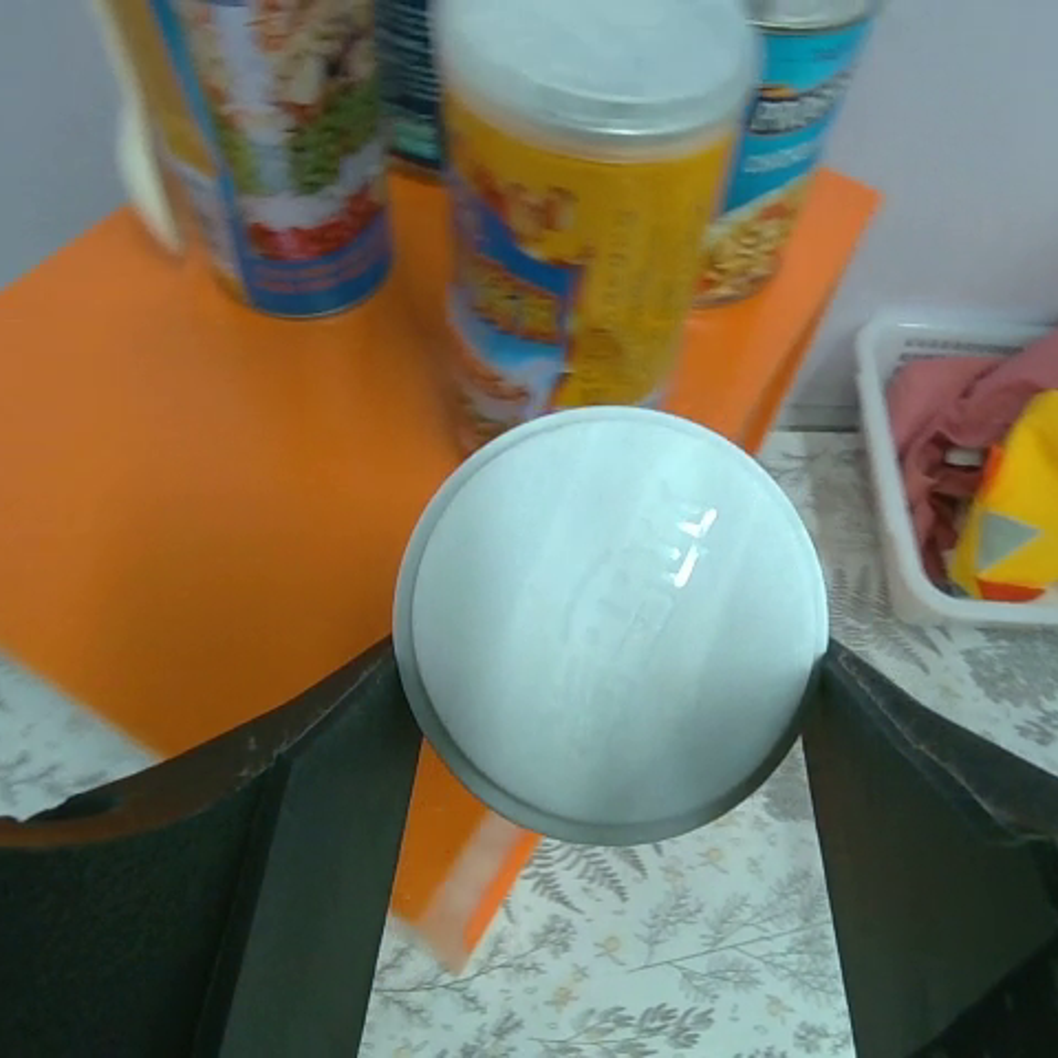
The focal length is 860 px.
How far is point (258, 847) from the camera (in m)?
0.081
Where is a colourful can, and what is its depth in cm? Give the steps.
Location: (276, 164)
Opposite edges: (167, 163), (383, 149)
Size in pixels = √((383 − 167)² + (163 − 149)²) = 216 px
Physical size ≈ 6.4 cm
Depth = focal length × physical size / size in pixels = 860 × 6.4 / 216 = 25.5 cm
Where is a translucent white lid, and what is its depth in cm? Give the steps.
Location: (600, 67)
Opposite edges: (441, 68), (757, 68)
Size in pixels = 757 − 441 = 316 px
Physical size ≈ 6.2 cm
Depth = focal length × physical size / size in pixels = 860 × 6.2 / 316 = 16.9 cm
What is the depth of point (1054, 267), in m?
0.654
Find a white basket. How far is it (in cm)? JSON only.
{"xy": [893, 340], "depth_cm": 69.1}
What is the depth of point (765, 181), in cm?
28.2
